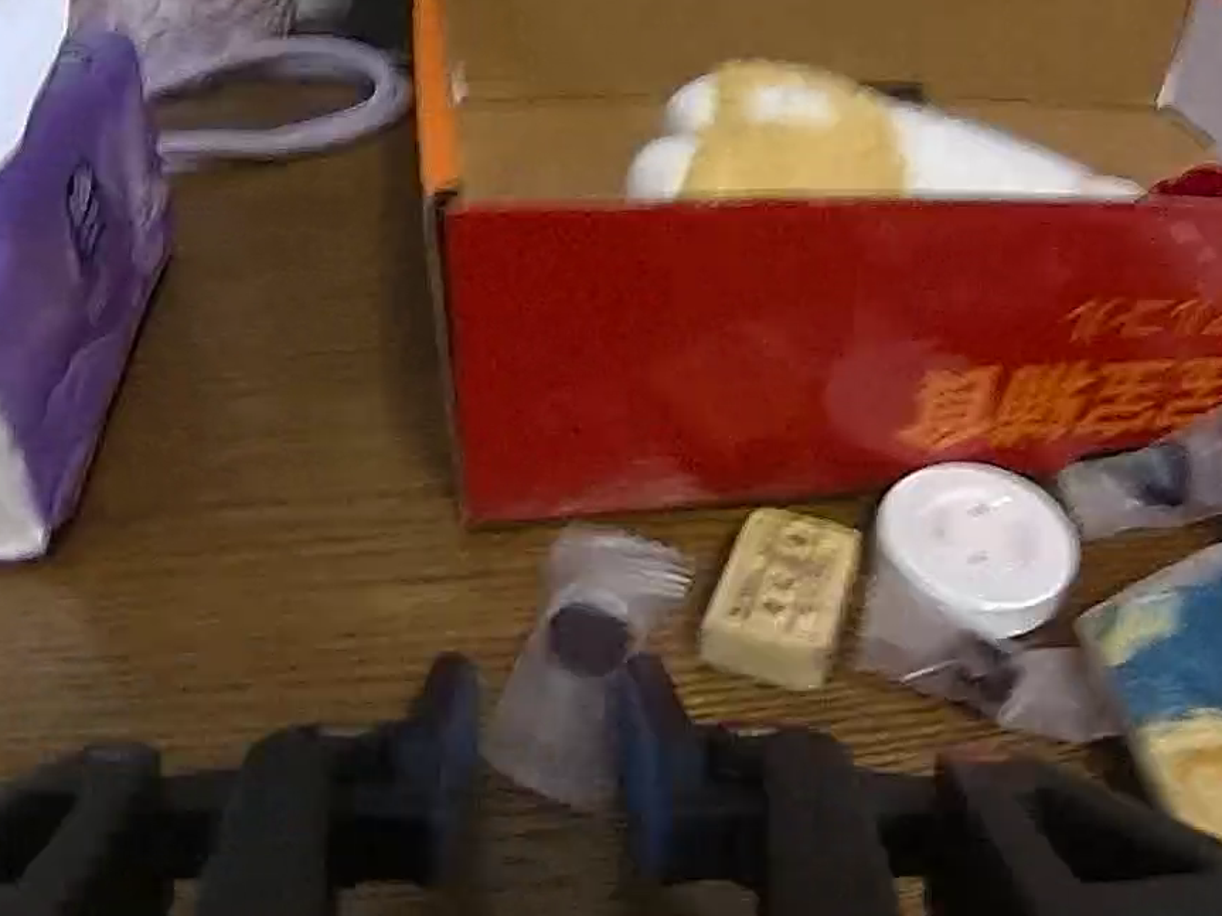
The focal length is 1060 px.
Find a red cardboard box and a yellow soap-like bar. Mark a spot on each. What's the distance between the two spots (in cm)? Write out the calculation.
Red cardboard box: pixel (844, 339), depth ≈ 18.3 cm
Yellow soap-like bar: pixel (780, 600), depth ≈ 18.3 cm
Gap across the image ≈ 4.8 cm
Depth gap = 18.3 − 18.3 = 0.0 cm
Total distance = √(gap across the image² + depth gap²) = √(4.8² + 0.0²) = 4.8 cm
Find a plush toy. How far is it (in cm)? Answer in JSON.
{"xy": [787, 140], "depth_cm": 22.8}
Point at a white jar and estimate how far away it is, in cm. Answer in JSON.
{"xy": [979, 551], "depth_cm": 19.2}
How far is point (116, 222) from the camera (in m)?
0.250
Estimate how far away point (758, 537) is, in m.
0.195
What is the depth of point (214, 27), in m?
0.424
